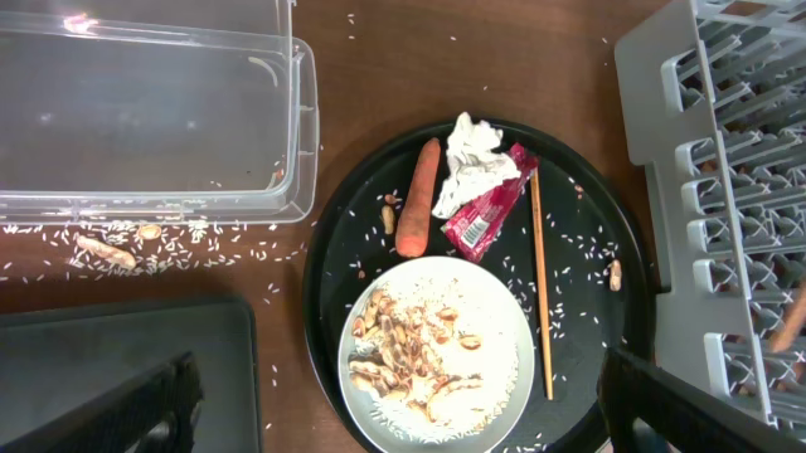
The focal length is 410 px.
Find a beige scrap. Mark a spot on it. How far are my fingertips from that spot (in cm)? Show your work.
Where the fingertips would meet: pixel (399, 371), depth ~ 9.5 cm
Beige scrap: pixel (108, 256), depth ~ 35.1 cm
Ahead = object depth - fingertip depth = 35.1 - 9.5 = 25.6 cm
Right of the fingertips ~ -25.5 cm
Down from the fingertips ~ -0.9 cm
Distance = sqrt(ahead**2 + right**2 + down**2) = sqrt(25.6**2 + (-25.5)**2 + (-0.9)**2) = 36.1 cm
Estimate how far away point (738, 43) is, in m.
0.483
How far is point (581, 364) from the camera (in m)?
0.424
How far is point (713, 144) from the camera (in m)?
0.395
